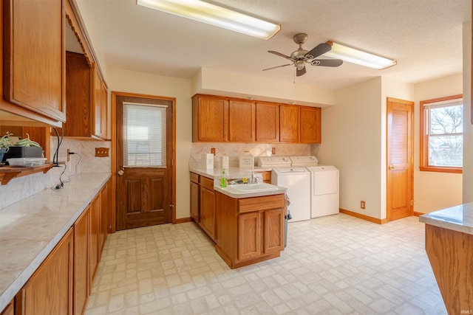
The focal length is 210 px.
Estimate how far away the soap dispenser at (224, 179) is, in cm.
268.0
